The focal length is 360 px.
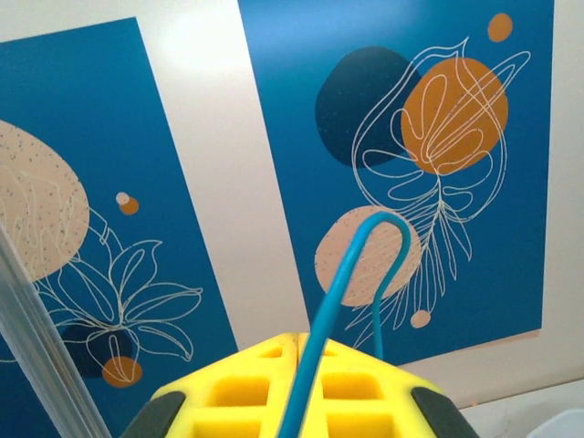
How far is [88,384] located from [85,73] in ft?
1.545

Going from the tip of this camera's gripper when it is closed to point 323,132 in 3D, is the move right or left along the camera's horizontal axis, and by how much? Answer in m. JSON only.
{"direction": "right", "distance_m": 0.041}

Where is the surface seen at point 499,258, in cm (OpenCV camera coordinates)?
(34.5, 6.7, 59.4)

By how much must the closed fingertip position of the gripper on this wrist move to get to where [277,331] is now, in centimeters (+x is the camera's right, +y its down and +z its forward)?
(-2.6, 14.9, 48.9)

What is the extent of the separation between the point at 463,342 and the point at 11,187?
0.745 m

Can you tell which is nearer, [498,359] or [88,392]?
[88,392]

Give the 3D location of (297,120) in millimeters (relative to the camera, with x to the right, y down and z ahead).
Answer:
(7, -132, 484)

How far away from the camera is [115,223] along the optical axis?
1.626 feet

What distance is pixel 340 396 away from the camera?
0.073 meters

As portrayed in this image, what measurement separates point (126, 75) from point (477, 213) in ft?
1.770

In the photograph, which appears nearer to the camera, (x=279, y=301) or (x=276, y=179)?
(x=276, y=179)

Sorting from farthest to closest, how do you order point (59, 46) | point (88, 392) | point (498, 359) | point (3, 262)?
point (498, 359)
point (88, 392)
point (3, 262)
point (59, 46)

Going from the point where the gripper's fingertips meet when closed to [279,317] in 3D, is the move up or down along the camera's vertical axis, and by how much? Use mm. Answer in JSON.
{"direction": "down", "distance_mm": 123}

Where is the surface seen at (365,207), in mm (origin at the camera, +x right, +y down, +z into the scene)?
(108, -16, 535)

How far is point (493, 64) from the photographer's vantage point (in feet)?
1.616

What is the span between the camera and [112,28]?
42.4 centimetres

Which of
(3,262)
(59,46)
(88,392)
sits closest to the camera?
(59,46)

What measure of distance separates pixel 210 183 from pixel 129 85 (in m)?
0.158

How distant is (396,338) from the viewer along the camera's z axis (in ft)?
2.030

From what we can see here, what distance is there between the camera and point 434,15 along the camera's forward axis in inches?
18.27

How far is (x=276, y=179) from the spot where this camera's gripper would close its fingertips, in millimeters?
422

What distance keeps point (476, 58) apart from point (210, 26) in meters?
0.358

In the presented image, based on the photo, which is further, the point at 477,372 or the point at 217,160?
the point at 477,372

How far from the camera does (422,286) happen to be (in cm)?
59.2

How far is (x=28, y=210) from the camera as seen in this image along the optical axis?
476 millimetres

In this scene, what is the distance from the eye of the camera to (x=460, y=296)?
60.8cm

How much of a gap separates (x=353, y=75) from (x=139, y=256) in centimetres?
39.1
